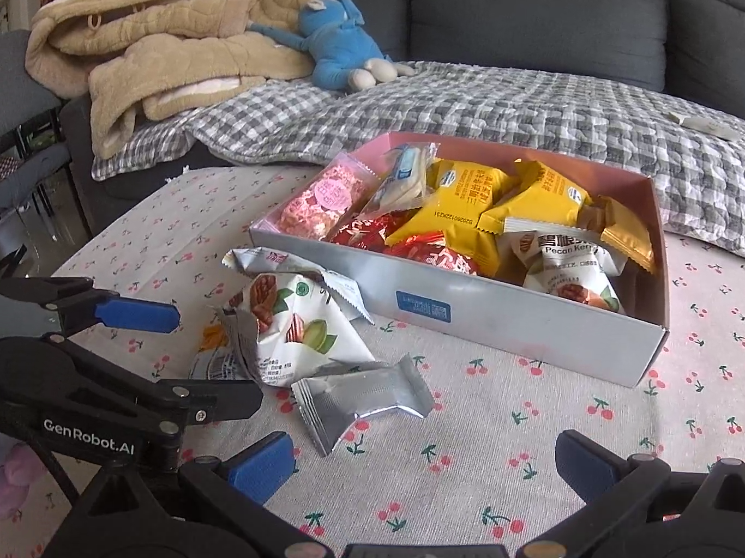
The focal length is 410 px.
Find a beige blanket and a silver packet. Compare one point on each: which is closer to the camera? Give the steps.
Beige blanket: at (159, 42), depth ≈ 53.0 cm
Silver packet: at (332, 403), depth ≈ 17.8 cm
Compare the depths: 17.8 < 53.0
Closer to the camera: silver packet
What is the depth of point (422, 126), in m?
0.39
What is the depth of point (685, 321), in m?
0.23
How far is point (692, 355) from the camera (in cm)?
21.2
